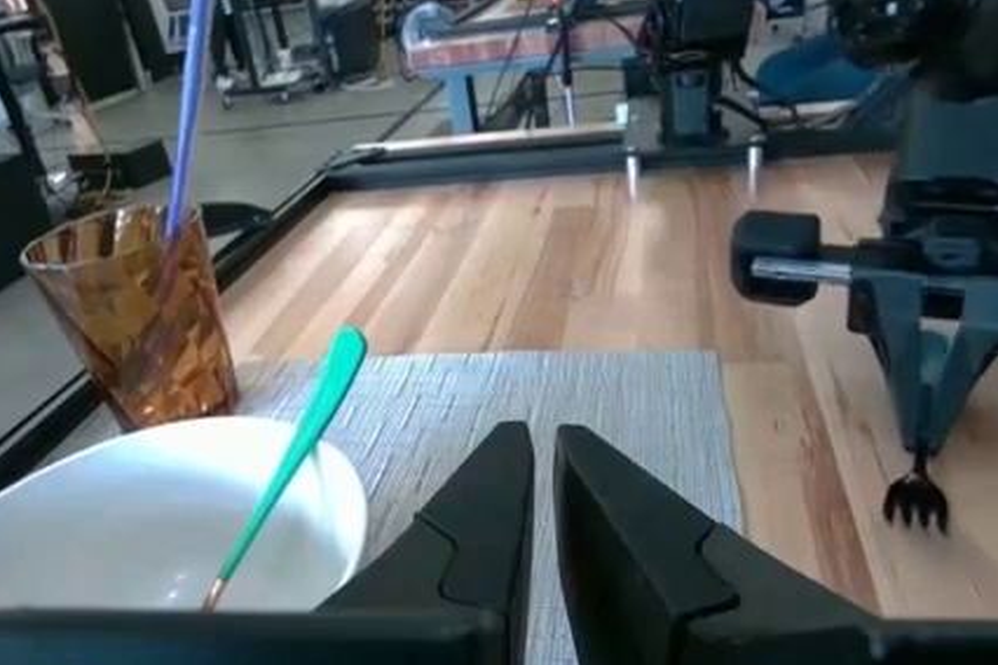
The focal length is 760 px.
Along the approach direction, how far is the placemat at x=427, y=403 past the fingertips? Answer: 0.291 m
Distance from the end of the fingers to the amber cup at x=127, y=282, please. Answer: 0.330 m
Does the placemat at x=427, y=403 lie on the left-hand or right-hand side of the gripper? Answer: left
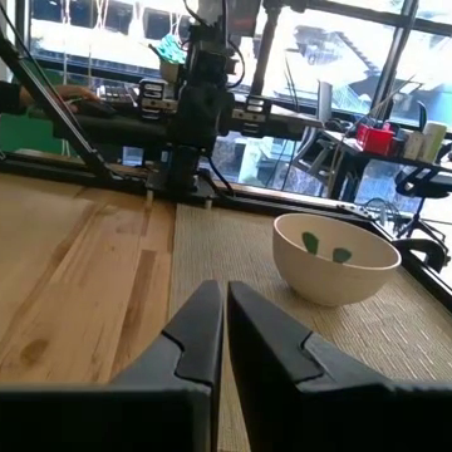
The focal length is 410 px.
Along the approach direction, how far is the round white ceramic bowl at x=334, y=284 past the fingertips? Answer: 0.293 m
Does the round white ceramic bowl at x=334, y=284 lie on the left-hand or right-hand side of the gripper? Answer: right
